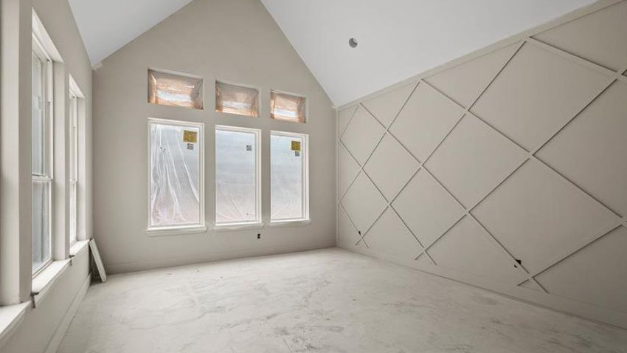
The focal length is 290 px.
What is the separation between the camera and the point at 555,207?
2917 mm

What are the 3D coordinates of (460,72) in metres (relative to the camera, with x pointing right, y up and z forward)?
(1.70, 1.20, 3.69)

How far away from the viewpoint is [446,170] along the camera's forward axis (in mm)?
3770

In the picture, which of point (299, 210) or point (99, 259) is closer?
point (99, 259)

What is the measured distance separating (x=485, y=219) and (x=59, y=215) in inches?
160

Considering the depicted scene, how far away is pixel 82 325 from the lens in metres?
2.10

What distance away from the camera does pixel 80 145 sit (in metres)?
2.98

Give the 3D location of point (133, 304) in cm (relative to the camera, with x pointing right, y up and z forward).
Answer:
(-171, -121, 254)

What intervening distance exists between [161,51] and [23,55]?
109 inches

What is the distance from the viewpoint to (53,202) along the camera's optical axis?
2.03m

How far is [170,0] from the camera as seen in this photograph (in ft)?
11.8

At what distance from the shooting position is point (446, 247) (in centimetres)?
374

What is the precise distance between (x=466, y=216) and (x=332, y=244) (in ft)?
8.02

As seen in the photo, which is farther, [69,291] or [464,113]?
[464,113]

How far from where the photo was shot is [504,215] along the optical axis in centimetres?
324

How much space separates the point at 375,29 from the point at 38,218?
403 cm

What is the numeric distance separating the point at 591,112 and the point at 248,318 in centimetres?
339

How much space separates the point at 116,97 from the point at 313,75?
3115 millimetres

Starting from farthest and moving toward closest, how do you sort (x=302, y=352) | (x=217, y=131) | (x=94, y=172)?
(x=217, y=131) → (x=94, y=172) → (x=302, y=352)

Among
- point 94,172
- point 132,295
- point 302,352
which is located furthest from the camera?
point 94,172

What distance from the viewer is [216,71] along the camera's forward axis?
4298 mm

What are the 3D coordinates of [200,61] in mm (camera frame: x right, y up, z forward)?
(-1660, 1648, 4182)

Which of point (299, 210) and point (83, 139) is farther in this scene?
point (299, 210)
